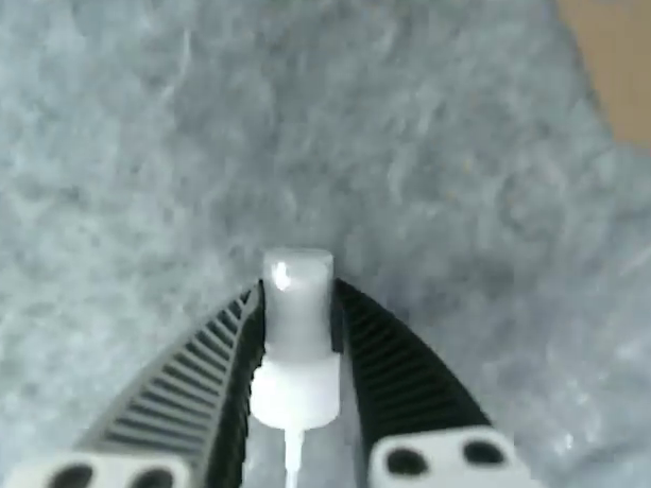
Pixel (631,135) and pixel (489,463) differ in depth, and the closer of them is pixel (489,463).
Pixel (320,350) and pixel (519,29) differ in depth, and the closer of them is pixel (519,29).
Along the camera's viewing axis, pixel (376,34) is 11cm out.
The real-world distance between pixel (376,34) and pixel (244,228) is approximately 5cm.
